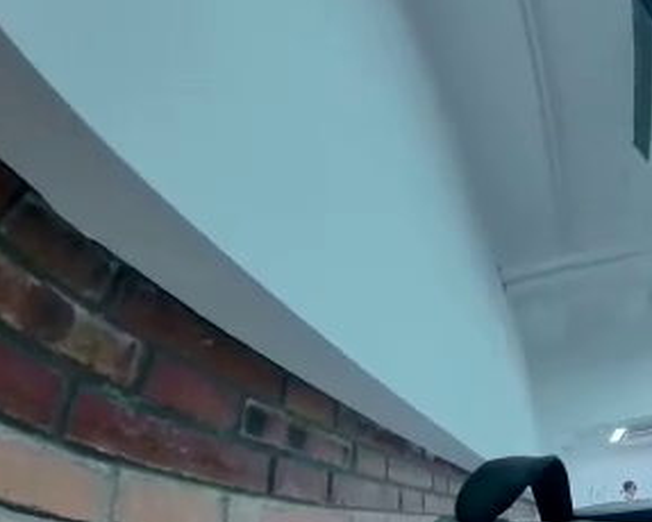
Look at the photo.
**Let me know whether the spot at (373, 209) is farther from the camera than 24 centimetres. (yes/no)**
Yes.

